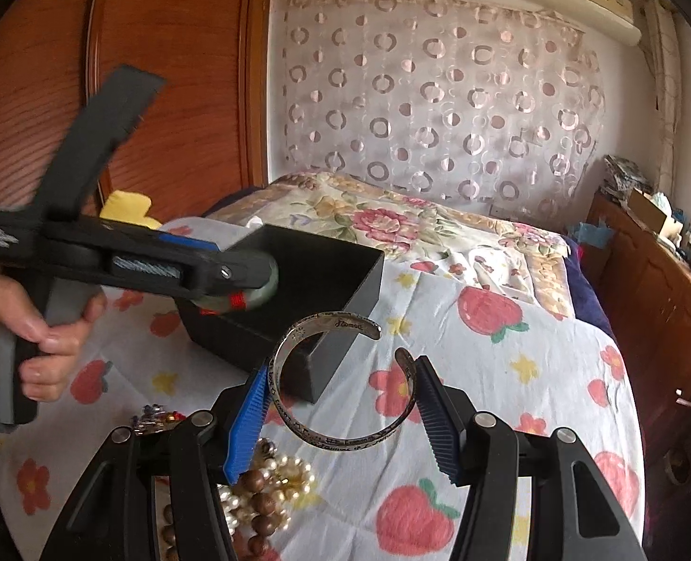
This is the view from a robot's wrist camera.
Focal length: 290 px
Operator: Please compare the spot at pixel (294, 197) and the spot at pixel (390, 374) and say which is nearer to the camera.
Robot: It looks like the spot at pixel (390, 374) is nearer.
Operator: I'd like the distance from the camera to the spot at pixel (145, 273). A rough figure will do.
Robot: Depth: 98 millimetres.
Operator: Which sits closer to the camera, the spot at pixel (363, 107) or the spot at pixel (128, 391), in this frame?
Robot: The spot at pixel (128, 391) is nearer the lens.
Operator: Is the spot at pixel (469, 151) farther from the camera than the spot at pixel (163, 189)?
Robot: Yes.
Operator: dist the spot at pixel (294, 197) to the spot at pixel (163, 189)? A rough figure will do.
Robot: About 528 millimetres apart.
